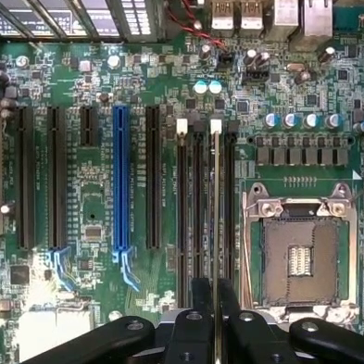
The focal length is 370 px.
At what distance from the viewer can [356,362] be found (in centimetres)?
8.7

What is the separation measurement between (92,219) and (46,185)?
0.04 metres

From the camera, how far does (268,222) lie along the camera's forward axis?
236 mm

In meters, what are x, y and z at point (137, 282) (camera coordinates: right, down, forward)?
(-0.029, 0.066, 0.238)

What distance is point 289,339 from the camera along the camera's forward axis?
0.10 metres

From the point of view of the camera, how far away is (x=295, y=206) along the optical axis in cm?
23.8

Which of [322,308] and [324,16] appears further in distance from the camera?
[322,308]

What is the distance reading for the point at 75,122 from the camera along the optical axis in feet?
0.77

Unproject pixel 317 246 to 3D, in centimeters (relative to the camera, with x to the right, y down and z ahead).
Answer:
(8.9, 4.2, 23.8)

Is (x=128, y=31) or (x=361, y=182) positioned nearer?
(x=128, y=31)

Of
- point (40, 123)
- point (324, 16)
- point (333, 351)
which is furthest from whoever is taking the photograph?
point (40, 123)

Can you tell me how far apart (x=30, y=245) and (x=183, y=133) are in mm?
119

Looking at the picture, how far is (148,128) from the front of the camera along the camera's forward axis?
226mm

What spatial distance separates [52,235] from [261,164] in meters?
0.14

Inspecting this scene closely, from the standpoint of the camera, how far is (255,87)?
0.24 m

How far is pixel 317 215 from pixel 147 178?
0.11 meters

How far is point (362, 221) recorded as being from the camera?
24.0cm

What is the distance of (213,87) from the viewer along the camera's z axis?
227 mm

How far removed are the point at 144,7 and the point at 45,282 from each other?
0.583 ft

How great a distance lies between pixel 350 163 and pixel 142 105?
0.14 meters

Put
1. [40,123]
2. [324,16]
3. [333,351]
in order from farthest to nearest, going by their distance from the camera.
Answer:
[40,123] → [324,16] → [333,351]

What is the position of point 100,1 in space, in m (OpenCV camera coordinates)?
(-0.042, -0.093, 0.186)
